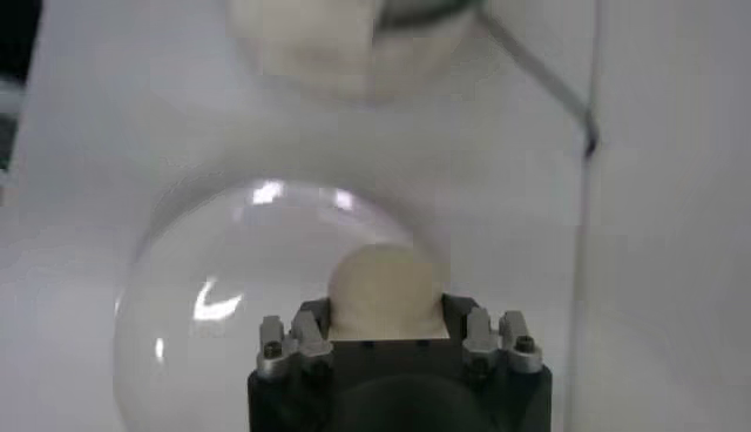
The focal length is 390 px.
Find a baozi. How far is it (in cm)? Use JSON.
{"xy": [385, 290], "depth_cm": 22.8}
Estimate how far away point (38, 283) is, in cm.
36.7
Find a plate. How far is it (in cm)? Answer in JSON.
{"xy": [211, 317], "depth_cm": 38.0}
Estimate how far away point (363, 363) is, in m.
0.150
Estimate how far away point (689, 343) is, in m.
0.446
